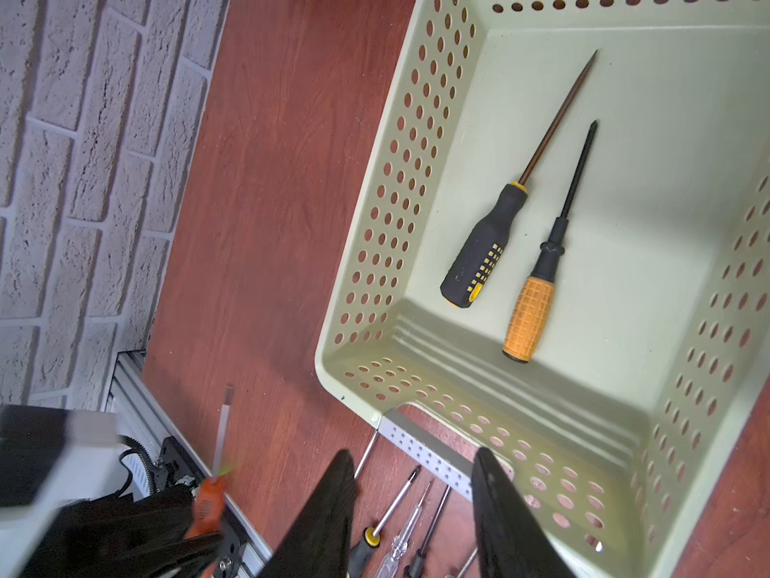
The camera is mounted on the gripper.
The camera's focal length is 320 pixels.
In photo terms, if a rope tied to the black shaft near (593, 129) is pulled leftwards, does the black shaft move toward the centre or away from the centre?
Toward the centre.

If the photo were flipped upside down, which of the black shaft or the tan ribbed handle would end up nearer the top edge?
The tan ribbed handle.

